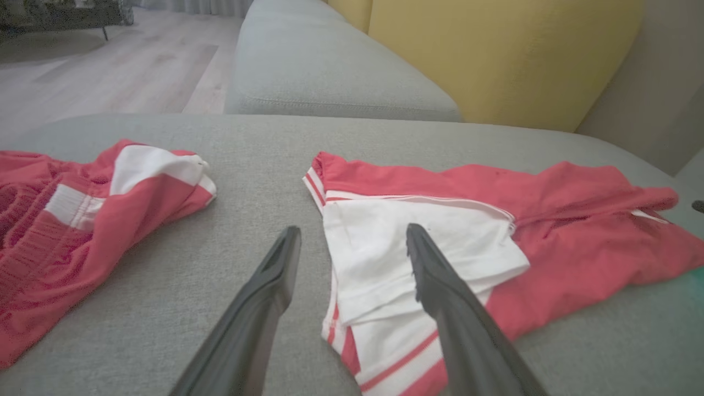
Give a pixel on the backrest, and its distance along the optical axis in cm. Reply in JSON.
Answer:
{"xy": [495, 54], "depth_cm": 61.1}

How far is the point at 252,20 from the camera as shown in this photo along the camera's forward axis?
1.05 m

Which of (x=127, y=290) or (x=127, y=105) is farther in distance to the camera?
(x=127, y=105)

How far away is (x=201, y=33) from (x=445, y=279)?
2.84m

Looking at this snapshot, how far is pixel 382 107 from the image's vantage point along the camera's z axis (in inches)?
22.98

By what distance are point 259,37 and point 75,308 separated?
0.88 metres

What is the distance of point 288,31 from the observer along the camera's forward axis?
2.840 feet

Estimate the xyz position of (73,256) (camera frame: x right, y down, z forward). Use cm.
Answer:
(-15.4, 2.6, 14.1)

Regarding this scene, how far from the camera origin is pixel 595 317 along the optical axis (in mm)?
202

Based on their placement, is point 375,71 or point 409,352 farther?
point 375,71

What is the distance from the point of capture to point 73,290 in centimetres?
14.0

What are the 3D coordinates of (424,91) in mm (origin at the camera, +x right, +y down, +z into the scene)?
(178, -293, 659)

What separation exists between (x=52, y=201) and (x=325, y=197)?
167mm

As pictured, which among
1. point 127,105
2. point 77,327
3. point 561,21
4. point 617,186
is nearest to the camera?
point 77,327

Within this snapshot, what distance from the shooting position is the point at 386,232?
0.632ft

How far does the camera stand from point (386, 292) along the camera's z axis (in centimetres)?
17.0

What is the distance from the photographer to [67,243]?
0.461 feet
